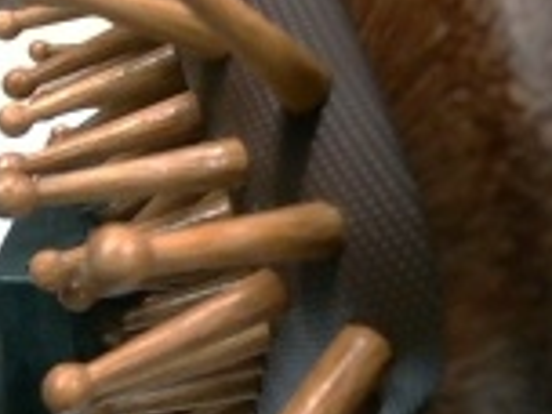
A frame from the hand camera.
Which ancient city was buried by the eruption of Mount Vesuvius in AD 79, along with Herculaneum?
Pompeii
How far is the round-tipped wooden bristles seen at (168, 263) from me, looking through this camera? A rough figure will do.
7 cm
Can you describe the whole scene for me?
Rows of smooth, light brown wooden pegs with ball-shaped ends point mostly to the left from a dark grey, curved base. On the right is a blurry reddish-brown area that looks like fur or hair. The left edge shows a bright white patch above a dark greenish area.
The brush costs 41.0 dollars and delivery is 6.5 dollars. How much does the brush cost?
41.0 dollars
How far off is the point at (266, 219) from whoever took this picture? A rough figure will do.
7 cm
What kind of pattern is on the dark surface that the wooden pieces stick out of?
It has a pattern of small, light dots in rows.
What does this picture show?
It shows a close-up of many wooden pegs with rounded tips sticking out of a dark, curved pad, with something brown and furry-looking beside it.
